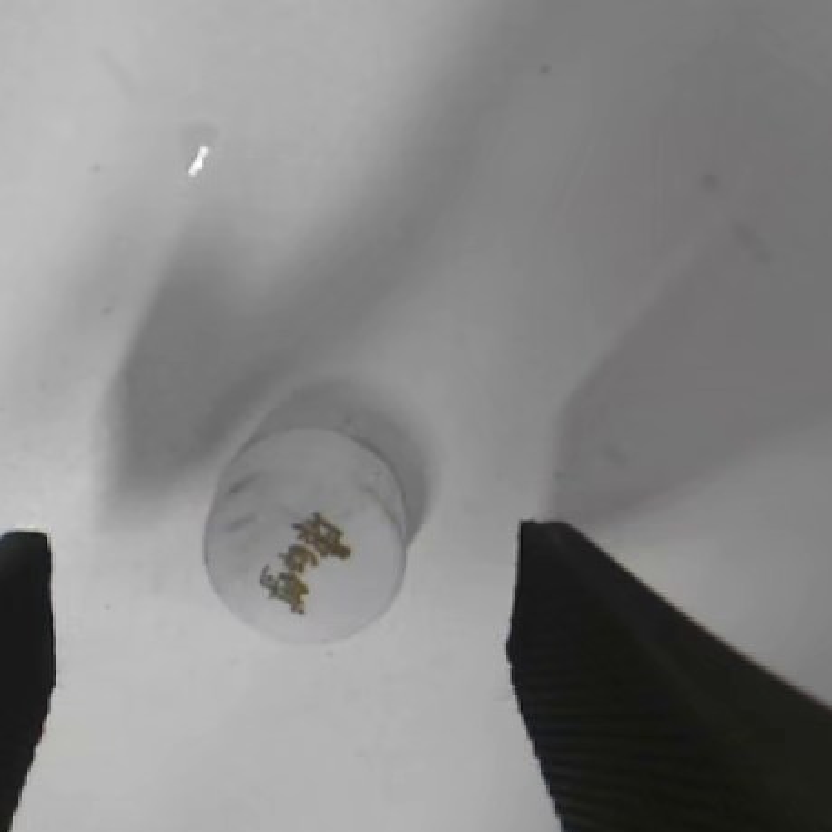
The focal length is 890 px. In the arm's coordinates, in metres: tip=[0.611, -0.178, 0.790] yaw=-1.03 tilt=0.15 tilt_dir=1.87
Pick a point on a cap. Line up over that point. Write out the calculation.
Cap: pixel (304, 534)
Where the gripper would land: (289, 571)
Gap right in the image ~ 0.002 m
Gap up in the image ~ 0.006 m
Image right, in the arm's axes = (cos(yaw), sin(yaw)) = (cos(-1.03), sin(-1.03)) = (0.515, -0.857)
Image up, in the arm's axes = (-sin(yaw), cos(yaw)) = (0.857, 0.515)
Move = gap right * image right + gap up * image up = 0.002 * (0.515, -0.857) + 0.006 * (0.857, 0.515) = (0.006, 0.001) m
Target = tip + move = (0.611, -0.178) + (0.006, 0.001) = (0.617, -0.177) m
Length of the move = sqrt(0.006**2 + 0.001**2) = 0.006 m
Lined up already (within 0.02 m)? 0.006 < 0.02, so yes
